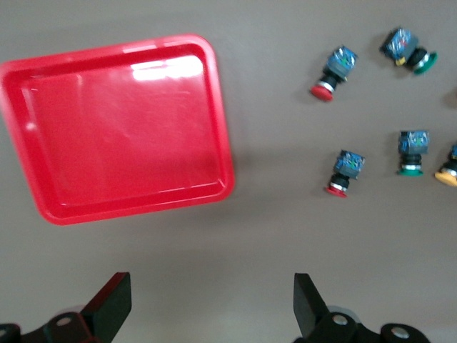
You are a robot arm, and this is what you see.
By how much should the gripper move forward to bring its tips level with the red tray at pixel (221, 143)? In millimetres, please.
The red tray at pixel (221, 143): 288 millimetres.
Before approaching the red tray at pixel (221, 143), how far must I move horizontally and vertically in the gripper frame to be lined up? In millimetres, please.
You'd move 6 millimetres left and 88 millimetres up.
